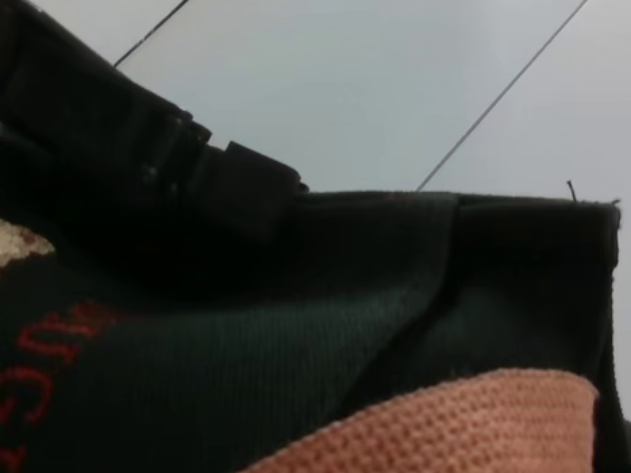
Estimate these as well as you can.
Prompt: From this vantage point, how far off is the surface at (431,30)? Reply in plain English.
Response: It's about 760 mm away.

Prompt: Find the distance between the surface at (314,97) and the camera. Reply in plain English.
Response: I'd estimate 746 mm.

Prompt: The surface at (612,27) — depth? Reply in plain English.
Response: The surface at (612,27) sits about 717 mm away.

